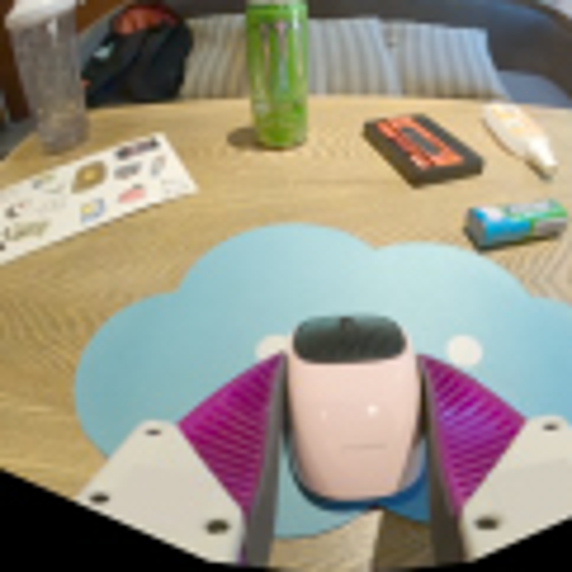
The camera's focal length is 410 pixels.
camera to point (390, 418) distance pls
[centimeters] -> Approximately 13.0 centimeters.
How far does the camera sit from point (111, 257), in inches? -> Estimated at 11.9 inches.
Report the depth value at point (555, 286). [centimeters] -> Its depth is about 24.8 centimeters.
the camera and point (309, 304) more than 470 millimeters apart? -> No
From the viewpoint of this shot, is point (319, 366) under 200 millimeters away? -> Yes
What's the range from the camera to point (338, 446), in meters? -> Roughly 0.133 meters.
